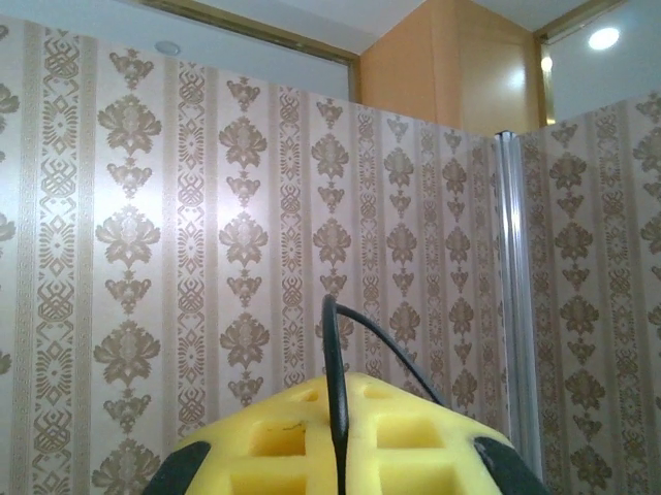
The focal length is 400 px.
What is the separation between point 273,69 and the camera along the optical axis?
2.21 meters

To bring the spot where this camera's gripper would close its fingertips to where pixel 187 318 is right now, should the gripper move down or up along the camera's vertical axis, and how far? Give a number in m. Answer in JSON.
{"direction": "down", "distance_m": 0.053}

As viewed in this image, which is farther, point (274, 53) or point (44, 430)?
point (274, 53)

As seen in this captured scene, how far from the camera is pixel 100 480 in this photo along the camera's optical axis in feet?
1.43

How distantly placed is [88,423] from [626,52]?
8.416 feet

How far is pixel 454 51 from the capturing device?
1898 mm

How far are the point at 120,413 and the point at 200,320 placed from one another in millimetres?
133

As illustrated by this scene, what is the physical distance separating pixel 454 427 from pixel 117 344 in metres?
0.48

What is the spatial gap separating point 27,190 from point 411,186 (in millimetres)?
551

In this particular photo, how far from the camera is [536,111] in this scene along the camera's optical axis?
86.65 inches

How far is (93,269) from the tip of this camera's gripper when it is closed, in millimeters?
446

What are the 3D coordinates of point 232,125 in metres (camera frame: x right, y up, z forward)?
(-0.138, 0.168, 0.547)

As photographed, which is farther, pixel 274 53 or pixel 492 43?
pixel 274 53

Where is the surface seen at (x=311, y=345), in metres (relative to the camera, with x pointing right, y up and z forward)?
(-0.033, -0.143, 0.587)

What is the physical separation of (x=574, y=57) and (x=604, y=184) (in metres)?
1.92

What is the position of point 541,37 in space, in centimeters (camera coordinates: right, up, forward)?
(117.3, 119.1, 224.8)

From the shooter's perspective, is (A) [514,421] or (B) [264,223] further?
(A) [514,421]

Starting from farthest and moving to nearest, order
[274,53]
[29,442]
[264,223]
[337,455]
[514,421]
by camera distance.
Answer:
[274,53] > [514,421] > [264,223] > [29,442] > [337,455]

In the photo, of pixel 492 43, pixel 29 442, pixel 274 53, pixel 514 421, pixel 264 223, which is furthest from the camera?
pixel 274 53

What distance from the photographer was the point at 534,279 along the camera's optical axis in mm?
802

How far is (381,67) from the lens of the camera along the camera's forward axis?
226.8 cm

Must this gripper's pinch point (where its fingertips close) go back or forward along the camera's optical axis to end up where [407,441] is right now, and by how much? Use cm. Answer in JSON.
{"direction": "back", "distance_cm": 2.1}

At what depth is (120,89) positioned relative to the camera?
47.5 cm

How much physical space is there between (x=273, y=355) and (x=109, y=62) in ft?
1.37

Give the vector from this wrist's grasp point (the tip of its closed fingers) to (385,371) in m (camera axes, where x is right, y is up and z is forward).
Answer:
(0.082, -0.167, 0.560)

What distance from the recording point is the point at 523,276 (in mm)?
805

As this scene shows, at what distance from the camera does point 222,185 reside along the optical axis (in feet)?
1.75
